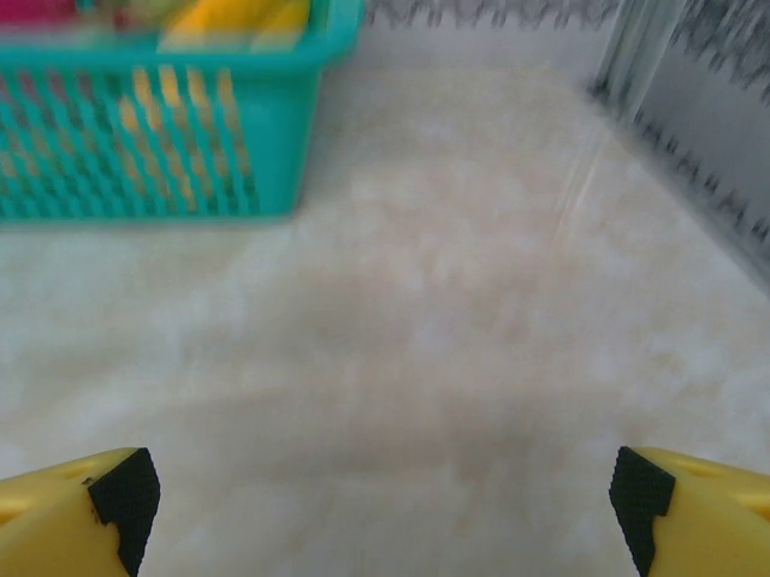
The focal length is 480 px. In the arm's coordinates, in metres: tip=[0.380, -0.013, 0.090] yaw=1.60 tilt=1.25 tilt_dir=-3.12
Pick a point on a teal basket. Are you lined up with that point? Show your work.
Teal basket: at (146, 134)
Going straight down, the gripper lands: below the picture
Error right in the picture ≈ -0.103 m
Error up in the picture ≈ 0.152 m
Picture right, in the arm's axes = (cos(yaw), sin(yaw)) = (cos(1.60), sin(1.60)) = (-0.029, 1.000)
Picture up, in the arm's axes = (-sin(yaw), cos(yaw)) = (-1.000, -0.029)
Move = error right × picture right + error up × picture up = -0.103 × (-0.029, 1.000) + 0.152 × (-1.000, -0.029) = (-0.149, -0.107) m
New position = tip + move = (0.380, -0.013) + (-0.149, -0.107) = (0.231, -0.120) m
Length of the move = √((-0.149)² + (-0.107)²) = 0.183 m
Lined up (within 0.02 m)? 0.183 ≥ 0.02, so no
